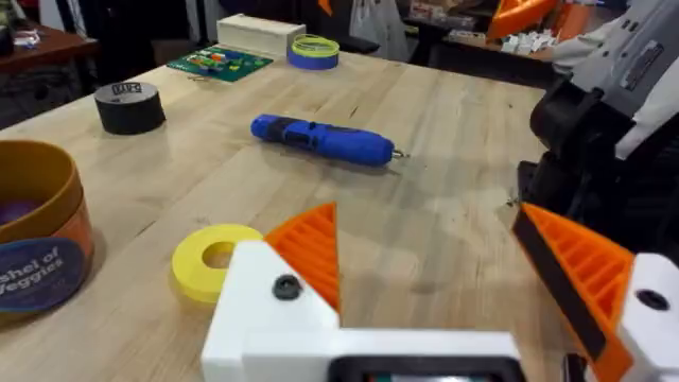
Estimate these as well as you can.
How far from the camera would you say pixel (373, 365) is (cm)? 10.1 cm
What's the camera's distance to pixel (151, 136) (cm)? 56.5 cm
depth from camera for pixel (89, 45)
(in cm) 125.5 cm
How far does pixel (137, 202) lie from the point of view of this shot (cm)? 44.3 cm
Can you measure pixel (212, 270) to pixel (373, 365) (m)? 0.278 m
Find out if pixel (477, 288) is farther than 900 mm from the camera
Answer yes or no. no
